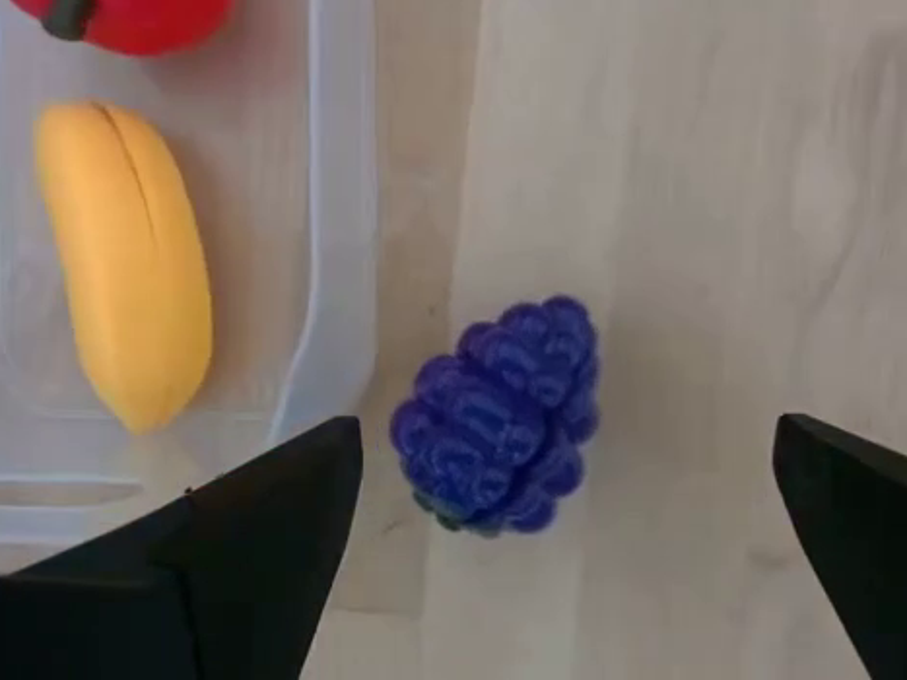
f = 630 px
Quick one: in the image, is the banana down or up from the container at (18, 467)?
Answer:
Up
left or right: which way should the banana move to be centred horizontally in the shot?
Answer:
Right
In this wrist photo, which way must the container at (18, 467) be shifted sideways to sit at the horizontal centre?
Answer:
Right
